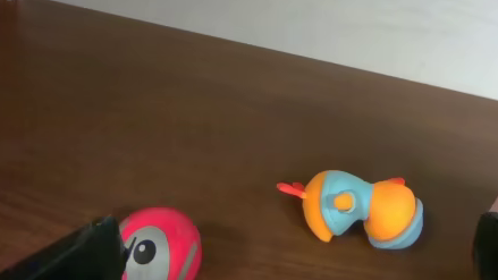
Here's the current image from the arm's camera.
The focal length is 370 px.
Suppose the orange-and-blue duck toy is dragged straight away from the red ball. Which way does it move in the camera's view, left or right? -> right
If the orange-and-blue duck toy were shoved straight toward the red ball, which way would it slide in the camera's view, left or right? -> left
